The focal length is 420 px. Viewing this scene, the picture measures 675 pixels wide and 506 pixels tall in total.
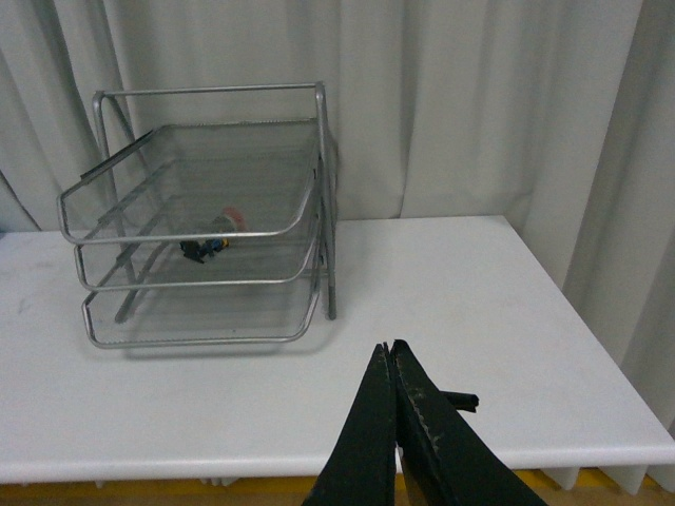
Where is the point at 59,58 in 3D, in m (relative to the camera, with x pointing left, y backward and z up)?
(0.393, -0.588, 0.283)

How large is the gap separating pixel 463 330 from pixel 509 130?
33.6cm

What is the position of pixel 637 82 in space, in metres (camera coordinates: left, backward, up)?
(-0.423, -0.587, 0.248)

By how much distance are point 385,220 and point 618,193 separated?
38.2 cm

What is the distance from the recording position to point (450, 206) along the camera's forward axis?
2.391 feet

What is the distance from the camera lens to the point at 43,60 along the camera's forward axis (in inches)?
22.39

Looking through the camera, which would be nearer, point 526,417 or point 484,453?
point 484,453

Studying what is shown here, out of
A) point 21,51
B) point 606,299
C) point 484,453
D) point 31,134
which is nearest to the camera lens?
point 484,453

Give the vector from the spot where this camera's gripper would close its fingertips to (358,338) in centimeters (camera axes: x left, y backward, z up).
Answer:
(-1.6, -40.6, -7.5)

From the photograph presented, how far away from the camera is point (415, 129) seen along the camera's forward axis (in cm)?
64.0

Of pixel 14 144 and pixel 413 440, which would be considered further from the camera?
pixel 14 144

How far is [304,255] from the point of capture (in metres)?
0.436

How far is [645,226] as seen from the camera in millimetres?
681

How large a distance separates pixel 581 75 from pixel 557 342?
358 mm

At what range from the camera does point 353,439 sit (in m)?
0.069

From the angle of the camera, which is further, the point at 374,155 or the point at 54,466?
the point at 374,155

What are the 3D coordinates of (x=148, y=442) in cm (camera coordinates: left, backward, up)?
(18.2, -40.0, -17.7)

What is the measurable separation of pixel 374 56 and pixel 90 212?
16.42 inches

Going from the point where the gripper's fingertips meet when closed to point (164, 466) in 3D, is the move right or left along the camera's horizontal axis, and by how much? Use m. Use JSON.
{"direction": "left", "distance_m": 0.166}

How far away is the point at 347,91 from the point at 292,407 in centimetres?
43.4

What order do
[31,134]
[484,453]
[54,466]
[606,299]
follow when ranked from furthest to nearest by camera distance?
[606,299], [31,134], [54,466], [484,453]

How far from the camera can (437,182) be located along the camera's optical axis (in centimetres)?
69.8

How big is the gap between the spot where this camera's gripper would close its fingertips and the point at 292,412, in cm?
35.2

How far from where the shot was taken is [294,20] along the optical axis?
56.7 cm

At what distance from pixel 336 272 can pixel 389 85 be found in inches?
11.08

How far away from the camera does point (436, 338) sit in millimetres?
500

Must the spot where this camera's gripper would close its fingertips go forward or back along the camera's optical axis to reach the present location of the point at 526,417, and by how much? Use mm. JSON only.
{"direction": "forward", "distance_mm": 304}
